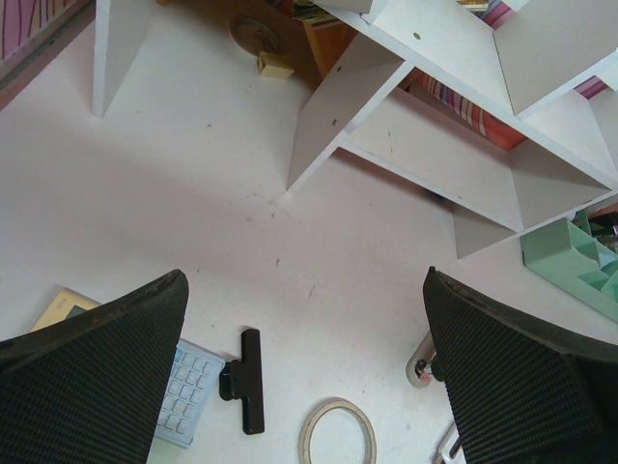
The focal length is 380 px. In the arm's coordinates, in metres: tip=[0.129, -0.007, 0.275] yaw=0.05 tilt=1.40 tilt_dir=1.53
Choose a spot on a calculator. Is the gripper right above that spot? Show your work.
Calculator: at (196, 369)
Where the gripper would land: (170, 371)
Gap right in the picture ≈ 0.020 m
Gap up in the picture ≈ 0.001 m
Picture right, in the arm's axes = (cos(yaw), sin(yaw)) = (cos(0.05), sin(0.05)) = (0.999, 0.050)
Picture up, in the arm's axes = (-sin(yaw), cos(yaw)) = (-0.050, 0.999)
Move = gap right × picture right + gap up × picture up = 0.020 × (0.999, 0.050) + 0.001 × (-0.050, 0.999) = (0.020, 0.002) m
Goal = tip + move = (0.129, -0.007) + (0.020, 0.002) = (0.149, -0.005) m
Length of the move = √(0.020² + 0.002²) = 0.02010 m
Lined up (within 0.02 m)? 0.02010 ≥ 0.02, so no
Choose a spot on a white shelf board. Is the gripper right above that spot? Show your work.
White shelf board: at (408, 137)
Where the gripper would land: (170, 371)
Gap right in the picture ≈ 0.224 m
Gap up in the picture ≈ 0.284 m
Picture right, in the arm's axes = (cos(yaw), sin(yaw)) = (cos(0.05), sin(0.05)) = (0.999, 0.050)
Picture up, in the arm's axes = (-sin(yaw), cos(yaw)) = (-0.050, 0.999)
Move = gap right × picture right + gap up × picture up = 0.224 × (0.999, 0.050) + 0.284 × (-0.050, 0.999) = (0.210, 0.295) m
Goal = tip + move = (0.129, -0.007) + (0.210, 0.295) = (0.339, 0.288) m
Length of the move = √(0.210² + 0.295²) = 0.362 m
Lined up (within 0.02 m)? 0.362 ≥ 0.02, so no
